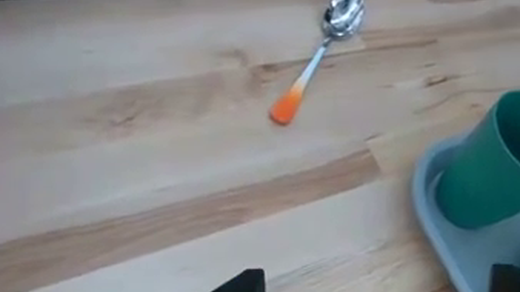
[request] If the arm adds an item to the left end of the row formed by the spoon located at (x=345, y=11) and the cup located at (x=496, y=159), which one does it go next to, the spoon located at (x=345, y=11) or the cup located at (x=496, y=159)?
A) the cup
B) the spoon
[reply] B
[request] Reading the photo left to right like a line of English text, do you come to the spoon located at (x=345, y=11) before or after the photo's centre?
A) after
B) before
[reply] A
